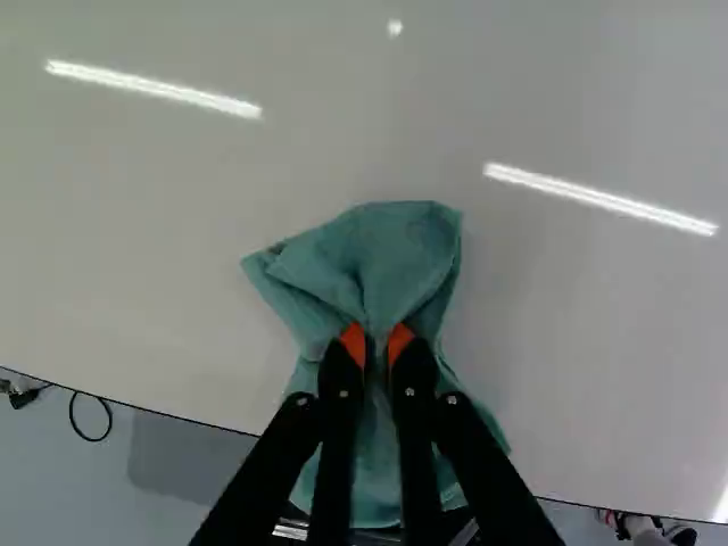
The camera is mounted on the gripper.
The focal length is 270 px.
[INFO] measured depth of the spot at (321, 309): 17.8 centimeters
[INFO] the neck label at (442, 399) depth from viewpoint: no neck label visible
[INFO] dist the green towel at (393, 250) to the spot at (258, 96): 15.9 centimeters
